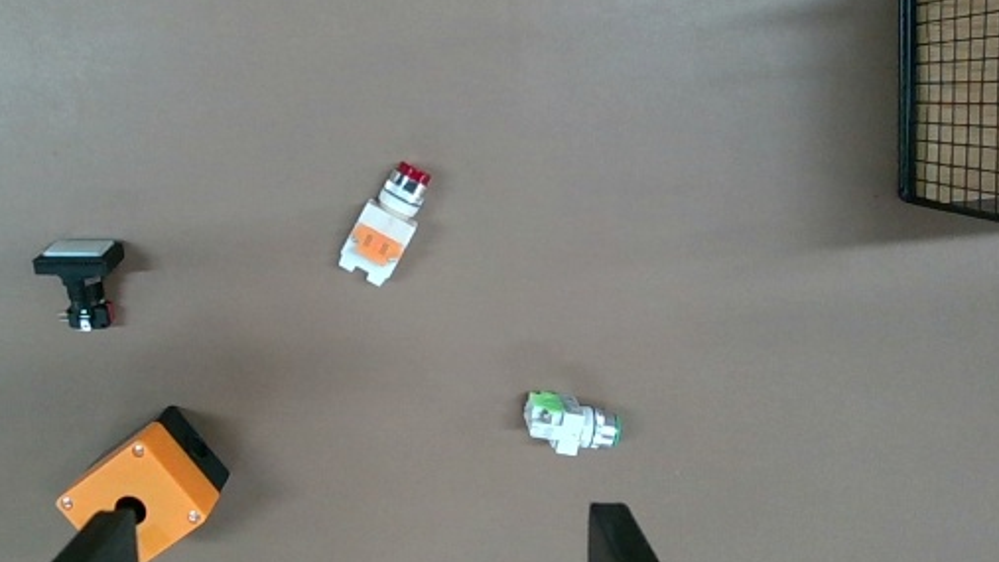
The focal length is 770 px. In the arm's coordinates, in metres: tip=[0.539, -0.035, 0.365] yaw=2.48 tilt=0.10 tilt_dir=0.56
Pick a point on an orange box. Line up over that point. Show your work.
Orange box: pixel (140, 488)
Where the gripper would land: (420, 225)
Error right in the image: about -0.186 m
Error up in the image: about -0.164 m
Image right, in the arm's axes = (cos(yaw), sin(yaw)) = (cos(2.48), sin(2.48)) = (-0.789, 0.614)
Image up, in the arm's axes = (-sin(yaw), cos(yaw)) = (-0.614, -0.789)
Move = error right * image right + error up * image up = -0.186 * (-0.789, 0.614) + (-0.164) * (-0.614, -0.789) = (0.247, 0.015) m
Goal = tip + move = (0.539, -0.035) + (0.247, 0.015) = (0.786, -0.020) m
Distance to move = sqrt(0.247^2 + 0.015^2) = 0.247 m
Already lined up (within 0.02 m)? 0.247 >= 0.02, so no
